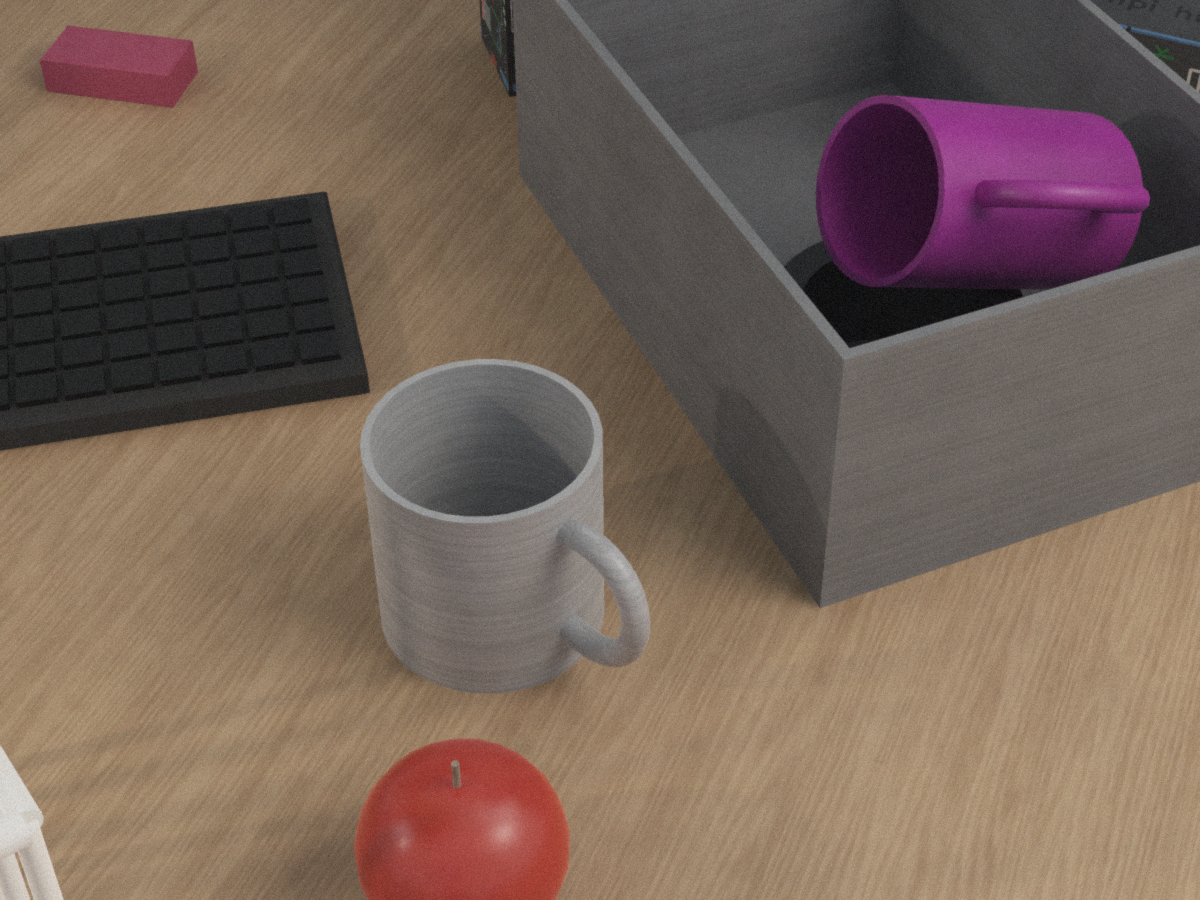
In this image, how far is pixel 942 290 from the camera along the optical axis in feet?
2.709

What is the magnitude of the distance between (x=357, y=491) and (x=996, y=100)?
1.130 feet

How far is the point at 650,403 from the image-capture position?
0.829 metres

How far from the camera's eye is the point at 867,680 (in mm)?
720

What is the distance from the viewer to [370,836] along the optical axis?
612 millimetres

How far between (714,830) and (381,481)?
160 mm

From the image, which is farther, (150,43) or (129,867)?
(150,43)

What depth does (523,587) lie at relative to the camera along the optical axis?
0.683 meters

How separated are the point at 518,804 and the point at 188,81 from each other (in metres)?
0.520

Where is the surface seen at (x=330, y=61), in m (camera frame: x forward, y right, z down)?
(1.021, -0.136, -0.196)

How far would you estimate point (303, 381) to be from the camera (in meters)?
0.821

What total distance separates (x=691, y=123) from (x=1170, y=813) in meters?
0.425

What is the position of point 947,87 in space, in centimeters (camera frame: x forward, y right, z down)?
(94.8, 16.3, -17.0)

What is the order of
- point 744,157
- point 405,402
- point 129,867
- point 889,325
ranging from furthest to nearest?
point 744,157
point 889,325
point 405,402
point 129,867

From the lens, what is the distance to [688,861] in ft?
2.177

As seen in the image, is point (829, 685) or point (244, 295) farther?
point (244, 295)

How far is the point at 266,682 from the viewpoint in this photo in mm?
721

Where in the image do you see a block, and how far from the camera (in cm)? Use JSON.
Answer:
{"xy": [119, 66], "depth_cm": 98.3}
